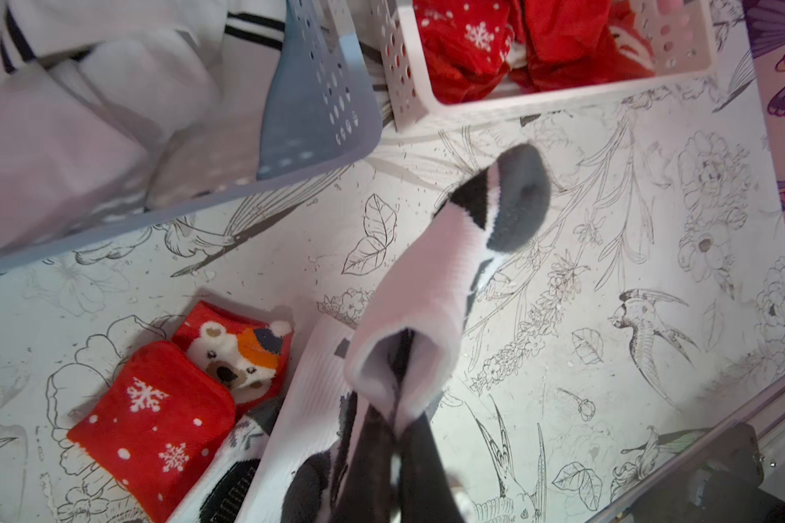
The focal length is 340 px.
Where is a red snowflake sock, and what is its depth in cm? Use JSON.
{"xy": [154, 429], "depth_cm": 20.7}
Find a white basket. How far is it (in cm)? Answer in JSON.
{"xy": [679, 32], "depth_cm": 31.2}
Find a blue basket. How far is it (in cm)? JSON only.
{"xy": [321, 118], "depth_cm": 26.2}
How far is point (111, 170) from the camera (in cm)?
18.3
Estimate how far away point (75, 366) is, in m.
0.217
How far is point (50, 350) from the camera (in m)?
0.213
